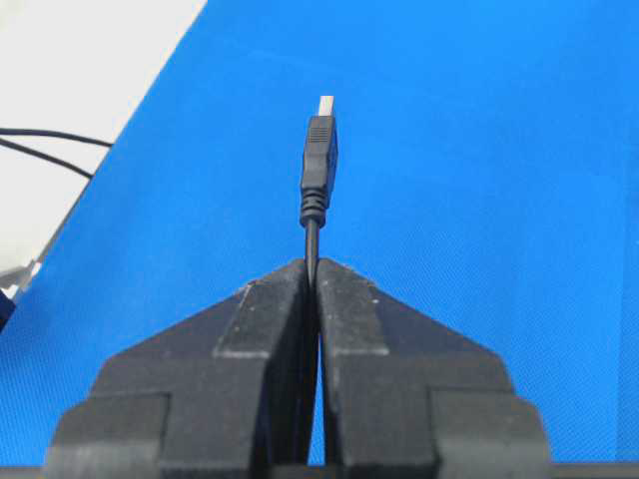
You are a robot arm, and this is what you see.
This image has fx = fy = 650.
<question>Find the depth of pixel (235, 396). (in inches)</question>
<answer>2.8 inches</answer>
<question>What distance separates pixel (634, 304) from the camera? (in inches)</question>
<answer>10.3 inches</answer>
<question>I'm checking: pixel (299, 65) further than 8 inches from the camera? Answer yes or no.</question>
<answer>yes</answer>
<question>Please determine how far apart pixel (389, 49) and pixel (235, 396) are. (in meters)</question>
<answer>0.284 meters</answer>
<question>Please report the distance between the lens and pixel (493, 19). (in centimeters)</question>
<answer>33.4 centimeters</answer>
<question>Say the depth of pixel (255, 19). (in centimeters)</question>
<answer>33.6 centimeters</answer>
